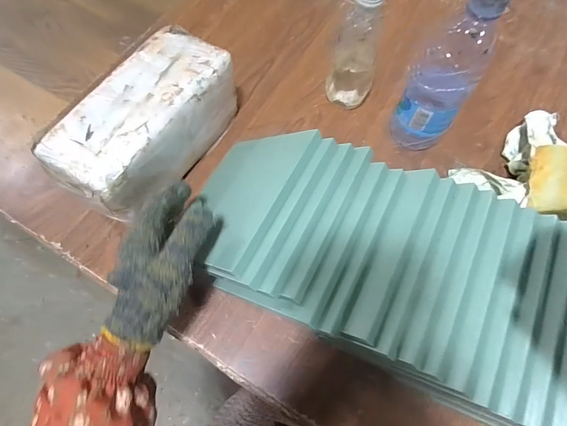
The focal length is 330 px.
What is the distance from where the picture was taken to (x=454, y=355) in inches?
10.11

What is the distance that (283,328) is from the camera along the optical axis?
36.0 centimetres

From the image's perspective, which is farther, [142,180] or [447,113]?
[447,113]

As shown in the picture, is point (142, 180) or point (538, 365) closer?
point (538, 365)

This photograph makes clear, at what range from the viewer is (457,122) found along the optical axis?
47.1 centimetres

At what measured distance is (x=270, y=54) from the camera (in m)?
0.530

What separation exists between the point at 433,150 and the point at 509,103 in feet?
0.449

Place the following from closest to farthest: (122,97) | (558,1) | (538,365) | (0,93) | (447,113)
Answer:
(538,365) < (122,97) < (447,113) < (0,93) < (558,1)

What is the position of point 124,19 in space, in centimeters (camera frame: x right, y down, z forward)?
(-27.0, -32.8, 55.4)

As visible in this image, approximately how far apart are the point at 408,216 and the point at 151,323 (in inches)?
9.43

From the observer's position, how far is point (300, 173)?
13.13 inches

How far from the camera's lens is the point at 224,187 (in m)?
0.385

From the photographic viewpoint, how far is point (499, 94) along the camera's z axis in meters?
0.487

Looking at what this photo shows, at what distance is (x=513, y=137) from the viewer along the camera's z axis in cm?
45.5

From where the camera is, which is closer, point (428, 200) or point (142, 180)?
point (428, 200)

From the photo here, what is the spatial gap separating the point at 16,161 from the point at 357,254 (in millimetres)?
451

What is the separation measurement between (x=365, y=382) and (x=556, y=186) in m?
0.279

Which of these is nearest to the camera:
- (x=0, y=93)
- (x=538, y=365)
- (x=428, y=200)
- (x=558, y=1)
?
(x=538, y=365)

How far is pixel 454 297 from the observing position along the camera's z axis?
0.272 meters

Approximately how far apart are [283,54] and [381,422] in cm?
50.6

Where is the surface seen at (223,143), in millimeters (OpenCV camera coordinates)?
(-83, -96, 455)

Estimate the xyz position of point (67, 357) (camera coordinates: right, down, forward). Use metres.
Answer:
(-0.170, 0.113, 0.255)

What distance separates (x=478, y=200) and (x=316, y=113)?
9.97 inches
